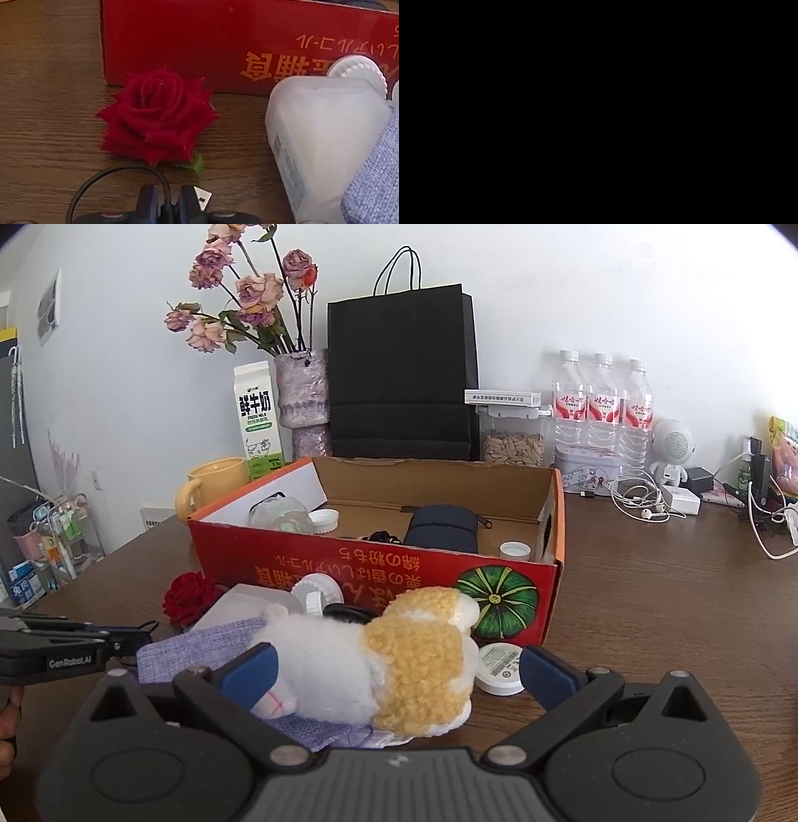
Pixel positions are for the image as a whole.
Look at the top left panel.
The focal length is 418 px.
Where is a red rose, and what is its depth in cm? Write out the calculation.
Pixel: (158, 124)
Edges: (111, 102), (204, 131)
Size in pixels = √((204 - 111)² + (131 - 102)²) = 97 px
Physical size ≈ 5.0 cm
Depth = focal length · physical size / size in pixels = 418 · 5.0 / 97 = 21.5 cm
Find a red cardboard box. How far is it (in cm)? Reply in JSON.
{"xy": [283, 38], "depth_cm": 23.9}
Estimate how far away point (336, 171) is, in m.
0.159
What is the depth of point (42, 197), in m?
0.191
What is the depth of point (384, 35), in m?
0.233
